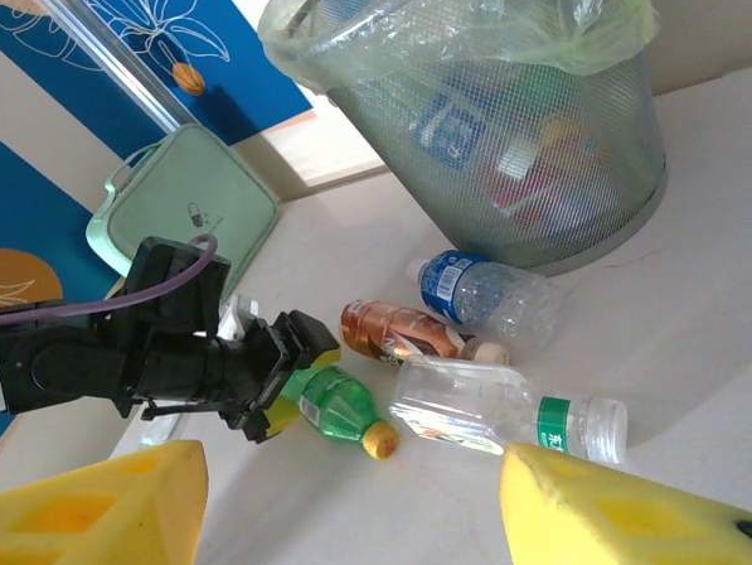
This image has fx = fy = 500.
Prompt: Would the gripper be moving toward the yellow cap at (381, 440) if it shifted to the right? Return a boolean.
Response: true

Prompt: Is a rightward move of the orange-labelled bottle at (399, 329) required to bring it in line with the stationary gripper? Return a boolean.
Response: false

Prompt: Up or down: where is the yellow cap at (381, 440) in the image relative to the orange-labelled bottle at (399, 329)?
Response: down

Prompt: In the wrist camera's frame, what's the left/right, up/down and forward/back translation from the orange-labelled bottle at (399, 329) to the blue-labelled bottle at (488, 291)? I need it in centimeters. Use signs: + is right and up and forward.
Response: [7.0, 3.5, -3.6]

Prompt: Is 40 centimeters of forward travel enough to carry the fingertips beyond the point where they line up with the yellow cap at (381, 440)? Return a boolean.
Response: true

